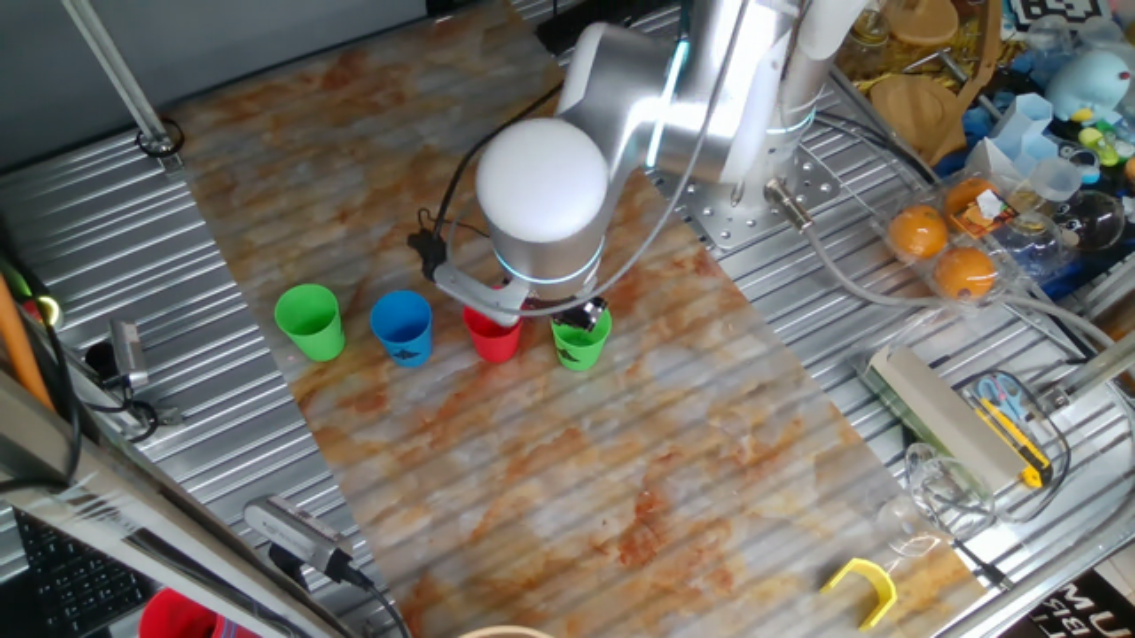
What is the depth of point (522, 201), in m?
0.55
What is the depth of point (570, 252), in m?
0.62
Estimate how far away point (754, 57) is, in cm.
61.0
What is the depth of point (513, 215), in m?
0.55
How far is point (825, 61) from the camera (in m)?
0.99
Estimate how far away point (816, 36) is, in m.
0.93
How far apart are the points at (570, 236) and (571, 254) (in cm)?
4.5
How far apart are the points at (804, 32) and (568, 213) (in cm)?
52.7
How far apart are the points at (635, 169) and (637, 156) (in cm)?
1.6
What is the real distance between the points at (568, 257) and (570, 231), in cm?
6.3
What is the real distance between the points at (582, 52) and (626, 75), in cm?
4.0
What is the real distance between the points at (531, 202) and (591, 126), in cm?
7.0
